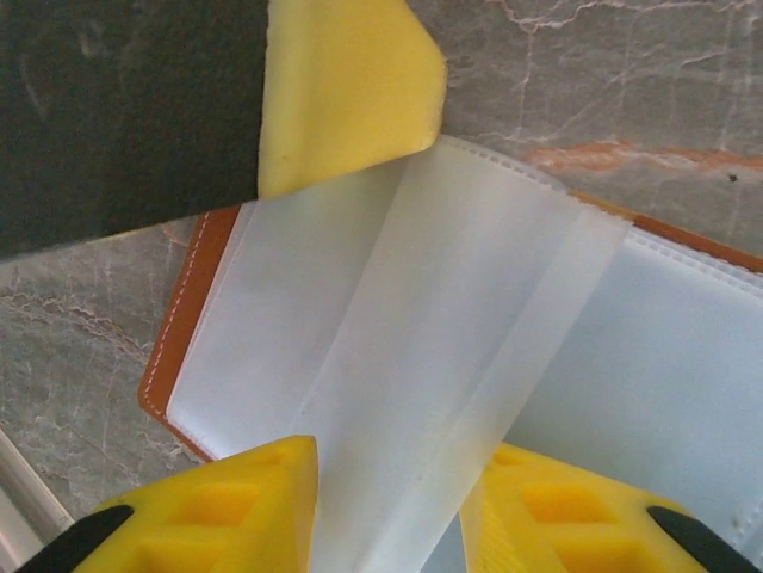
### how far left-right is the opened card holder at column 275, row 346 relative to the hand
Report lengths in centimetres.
3.0 centimetres to the left

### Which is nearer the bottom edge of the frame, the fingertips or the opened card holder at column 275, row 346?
The fingertips

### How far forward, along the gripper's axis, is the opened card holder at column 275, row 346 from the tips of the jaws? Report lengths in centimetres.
Around 3.8 centimetres

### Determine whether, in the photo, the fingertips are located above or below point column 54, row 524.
Above

